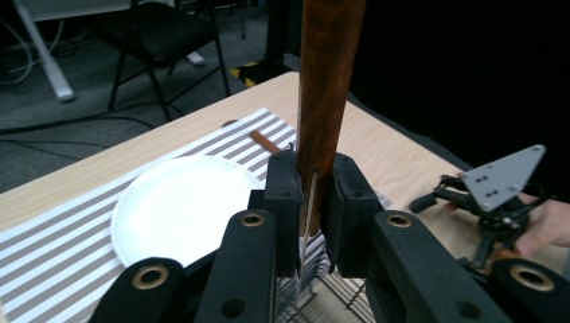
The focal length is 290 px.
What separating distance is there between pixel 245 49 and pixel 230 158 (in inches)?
69.21

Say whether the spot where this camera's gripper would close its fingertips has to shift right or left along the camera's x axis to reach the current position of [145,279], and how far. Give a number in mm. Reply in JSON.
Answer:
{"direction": "left", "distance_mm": 37}

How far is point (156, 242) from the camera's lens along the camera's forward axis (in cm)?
36.2

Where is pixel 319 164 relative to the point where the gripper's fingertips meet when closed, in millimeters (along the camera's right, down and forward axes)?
(1, -7, -26)

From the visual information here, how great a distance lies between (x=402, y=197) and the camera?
18.30 inches

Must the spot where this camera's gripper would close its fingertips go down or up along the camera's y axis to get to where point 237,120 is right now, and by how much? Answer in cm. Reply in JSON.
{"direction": "up", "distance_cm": 8.5}

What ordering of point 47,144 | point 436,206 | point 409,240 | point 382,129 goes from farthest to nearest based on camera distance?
1. point 47,144
2. point 382,129
3. point 436,206
4. point 409,240

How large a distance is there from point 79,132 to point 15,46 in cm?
96.1

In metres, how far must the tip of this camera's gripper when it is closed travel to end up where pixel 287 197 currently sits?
0.04

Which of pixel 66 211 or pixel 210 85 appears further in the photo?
pixel 210 85

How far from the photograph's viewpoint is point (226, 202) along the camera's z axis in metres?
0.41

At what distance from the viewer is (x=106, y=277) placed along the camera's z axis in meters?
0.33

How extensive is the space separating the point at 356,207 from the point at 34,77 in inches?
84.09

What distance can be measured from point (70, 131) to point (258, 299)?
166.2 cm

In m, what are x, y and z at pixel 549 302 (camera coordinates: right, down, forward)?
(0.046, 0.025, 0.051)

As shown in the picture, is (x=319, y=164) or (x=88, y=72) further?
(x=88, y=72)

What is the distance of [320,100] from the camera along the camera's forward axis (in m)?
0.07

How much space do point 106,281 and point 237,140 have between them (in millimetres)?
278

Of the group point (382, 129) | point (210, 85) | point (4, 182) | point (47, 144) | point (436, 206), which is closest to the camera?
point (436, 206)

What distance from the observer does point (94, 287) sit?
32.3 cm

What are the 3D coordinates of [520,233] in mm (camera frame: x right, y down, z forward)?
(279, 85, 343)

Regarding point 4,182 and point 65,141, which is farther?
point 65,141

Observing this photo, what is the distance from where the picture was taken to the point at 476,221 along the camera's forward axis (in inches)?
17.59

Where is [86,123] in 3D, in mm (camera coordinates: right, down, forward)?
(-965, -188, 1408)

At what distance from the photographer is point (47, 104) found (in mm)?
1464

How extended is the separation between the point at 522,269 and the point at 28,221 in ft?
1.60

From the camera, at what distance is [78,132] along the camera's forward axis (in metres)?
1.36
